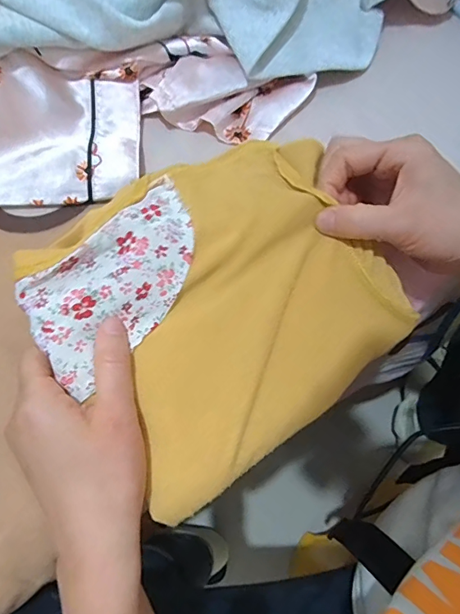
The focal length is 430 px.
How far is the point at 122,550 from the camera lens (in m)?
0.22

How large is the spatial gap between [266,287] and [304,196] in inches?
2.58

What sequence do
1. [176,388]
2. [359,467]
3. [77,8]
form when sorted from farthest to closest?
[359,467] > [77,8] > [176,388]

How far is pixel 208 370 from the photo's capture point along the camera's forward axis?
0.863 feet

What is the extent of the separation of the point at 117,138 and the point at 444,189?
0.24 m

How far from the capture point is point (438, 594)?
0.885 ft

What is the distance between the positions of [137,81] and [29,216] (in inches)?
5.45

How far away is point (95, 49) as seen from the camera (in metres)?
0.33

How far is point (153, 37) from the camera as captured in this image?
333 mm

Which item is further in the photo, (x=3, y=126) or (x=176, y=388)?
(x=3, y=126)

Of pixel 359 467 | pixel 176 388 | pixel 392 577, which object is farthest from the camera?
pixel 359 467

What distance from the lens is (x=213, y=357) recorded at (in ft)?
0.87

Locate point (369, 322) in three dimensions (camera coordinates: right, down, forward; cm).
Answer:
(9.2, 1.1, 29.3)

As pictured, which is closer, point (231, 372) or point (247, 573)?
point (231, 372)

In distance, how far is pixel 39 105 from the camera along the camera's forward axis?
1.074 ft

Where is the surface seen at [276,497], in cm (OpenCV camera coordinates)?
(7.8, 32.4, 73.3)

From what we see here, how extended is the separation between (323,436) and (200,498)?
0.55 meters

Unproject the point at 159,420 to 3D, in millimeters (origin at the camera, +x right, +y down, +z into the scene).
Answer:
(-42, 68, 255)

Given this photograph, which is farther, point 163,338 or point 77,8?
point 77,8

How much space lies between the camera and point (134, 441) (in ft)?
0.78

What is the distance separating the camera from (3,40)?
0.29 m

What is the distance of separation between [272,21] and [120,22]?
11.1 cm

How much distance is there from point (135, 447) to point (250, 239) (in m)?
0.14
